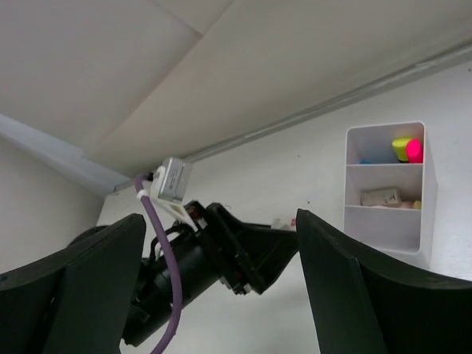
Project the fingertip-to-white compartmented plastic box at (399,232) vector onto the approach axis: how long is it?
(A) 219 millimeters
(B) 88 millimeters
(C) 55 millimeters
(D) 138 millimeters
D
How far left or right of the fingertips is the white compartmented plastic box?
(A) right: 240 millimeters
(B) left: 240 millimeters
A
